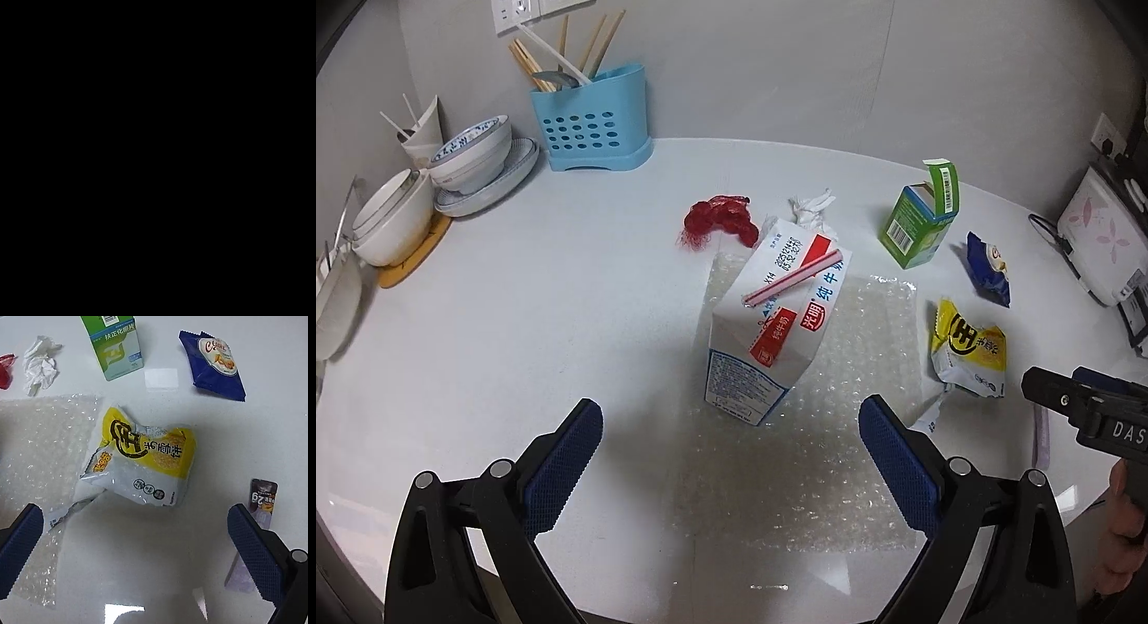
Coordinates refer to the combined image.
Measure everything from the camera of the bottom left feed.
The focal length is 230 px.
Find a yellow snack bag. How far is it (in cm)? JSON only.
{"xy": [144, 459], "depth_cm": 20.6}
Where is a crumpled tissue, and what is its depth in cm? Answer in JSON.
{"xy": [40, 364], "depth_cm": 27.4}
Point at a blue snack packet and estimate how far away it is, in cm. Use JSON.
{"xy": [213, 364], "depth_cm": 20.8}
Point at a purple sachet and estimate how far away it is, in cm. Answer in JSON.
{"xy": [262, 499], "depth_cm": 18.1}
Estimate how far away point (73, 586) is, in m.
0.174
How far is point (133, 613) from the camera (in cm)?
15.9
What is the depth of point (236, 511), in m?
0.100
